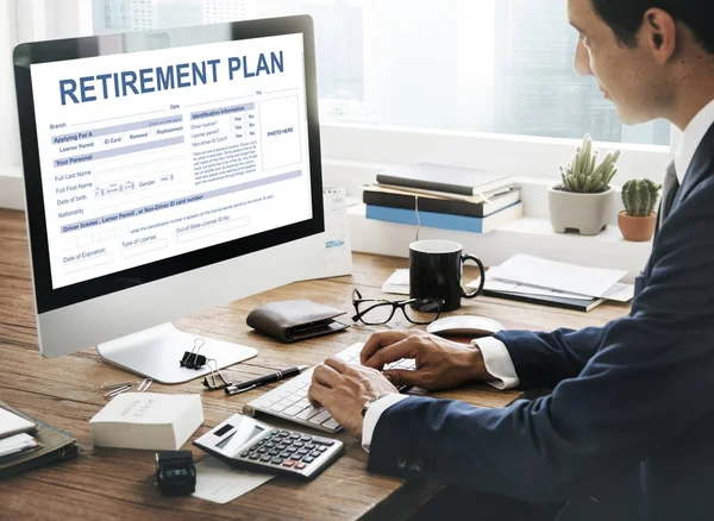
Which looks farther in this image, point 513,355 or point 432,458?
point 513,355

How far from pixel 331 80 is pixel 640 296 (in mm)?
1663

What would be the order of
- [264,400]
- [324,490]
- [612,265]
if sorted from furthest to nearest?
[612,265] → [264,400] → [324,490]

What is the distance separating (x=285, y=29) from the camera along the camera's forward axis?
175 cm

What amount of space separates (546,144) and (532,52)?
0.22 meters

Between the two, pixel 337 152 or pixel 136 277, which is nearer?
pixel 136 277

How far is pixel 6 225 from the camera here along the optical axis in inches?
102

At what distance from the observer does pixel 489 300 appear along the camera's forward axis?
200 cm

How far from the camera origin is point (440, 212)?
222 cm

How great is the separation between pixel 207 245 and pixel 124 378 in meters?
0.25

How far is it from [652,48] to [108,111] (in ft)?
2.49

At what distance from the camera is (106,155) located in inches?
59.6

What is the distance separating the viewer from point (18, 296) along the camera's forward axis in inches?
79.2

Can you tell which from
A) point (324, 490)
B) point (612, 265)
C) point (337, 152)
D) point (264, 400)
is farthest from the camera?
point (337, 152)

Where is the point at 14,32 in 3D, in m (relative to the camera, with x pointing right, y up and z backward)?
(-0.95, 0.63, -2.89)

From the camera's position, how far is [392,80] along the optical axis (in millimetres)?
2617

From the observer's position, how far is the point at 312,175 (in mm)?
1841

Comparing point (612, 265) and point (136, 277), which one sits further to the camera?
point (612, 265)

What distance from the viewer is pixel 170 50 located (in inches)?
62.3

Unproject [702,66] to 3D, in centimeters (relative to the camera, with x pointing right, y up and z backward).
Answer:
(41, 23, -124)

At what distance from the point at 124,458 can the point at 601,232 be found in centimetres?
125

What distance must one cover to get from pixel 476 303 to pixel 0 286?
0.94 meters

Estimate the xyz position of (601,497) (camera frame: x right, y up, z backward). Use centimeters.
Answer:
(33, -32, -141)
